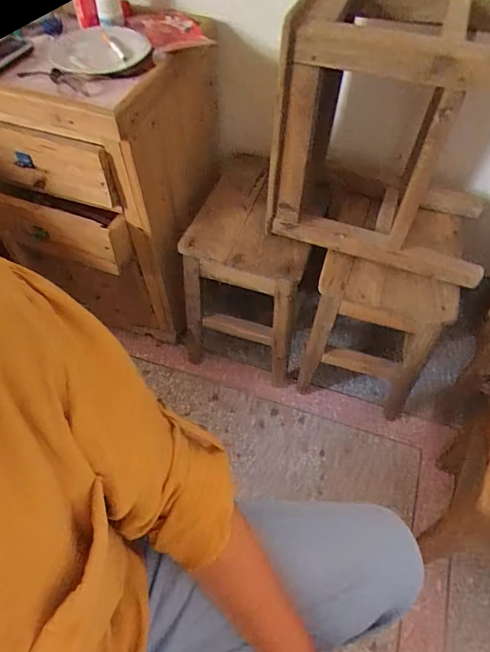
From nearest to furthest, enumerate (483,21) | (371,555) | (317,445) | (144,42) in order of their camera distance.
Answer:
(371,555) < (483,21) < (144,42) < (317,445)

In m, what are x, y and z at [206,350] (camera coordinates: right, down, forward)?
(-0.087, 0.055, 1.003)

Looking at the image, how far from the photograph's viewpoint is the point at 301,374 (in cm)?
96.5

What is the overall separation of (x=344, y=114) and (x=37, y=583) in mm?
783

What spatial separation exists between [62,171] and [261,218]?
329mm

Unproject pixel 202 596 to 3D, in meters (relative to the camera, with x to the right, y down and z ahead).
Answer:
(-0.040, 0.259, 0.421)

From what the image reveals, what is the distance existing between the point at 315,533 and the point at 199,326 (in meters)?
0.49

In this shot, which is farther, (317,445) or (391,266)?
(317,445)

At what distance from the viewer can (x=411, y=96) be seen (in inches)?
26.32

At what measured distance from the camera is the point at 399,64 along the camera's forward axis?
1.764ft

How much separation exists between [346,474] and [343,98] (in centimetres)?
68.3

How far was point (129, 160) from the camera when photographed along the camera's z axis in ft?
2.04

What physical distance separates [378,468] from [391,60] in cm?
70.4

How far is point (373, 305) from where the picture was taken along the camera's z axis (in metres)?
0.68

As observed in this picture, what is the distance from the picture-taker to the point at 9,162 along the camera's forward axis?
28.05 inches

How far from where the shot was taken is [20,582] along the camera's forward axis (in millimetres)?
214

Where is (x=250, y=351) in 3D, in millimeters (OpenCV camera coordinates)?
(13, 58, 991)

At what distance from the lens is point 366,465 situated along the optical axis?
2.905 feet

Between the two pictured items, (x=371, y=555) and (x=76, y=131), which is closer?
(x=371, y=555)

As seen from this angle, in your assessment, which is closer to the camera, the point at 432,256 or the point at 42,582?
the point at 42,582

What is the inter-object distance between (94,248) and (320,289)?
1.276ft

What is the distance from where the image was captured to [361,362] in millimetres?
816

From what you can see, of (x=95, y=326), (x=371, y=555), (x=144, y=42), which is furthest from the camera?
(x=144, y=42)
